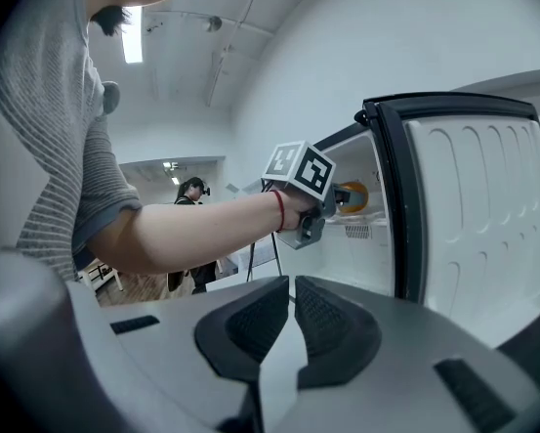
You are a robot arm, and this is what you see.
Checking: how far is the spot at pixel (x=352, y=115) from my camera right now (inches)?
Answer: 29.1 in from the camera.
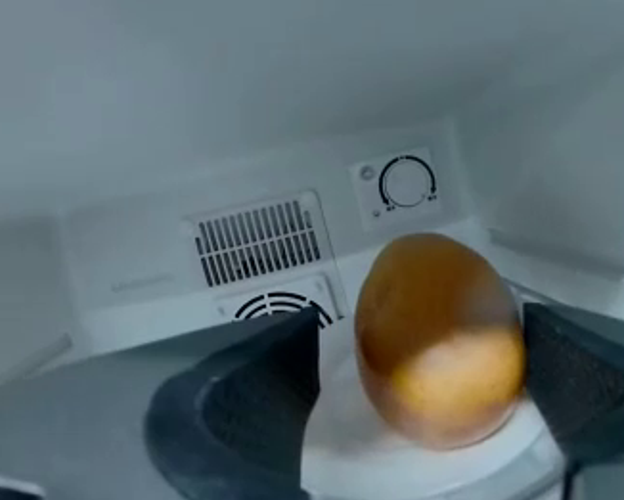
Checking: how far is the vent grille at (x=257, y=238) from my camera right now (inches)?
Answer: 8.9 in from the camera.
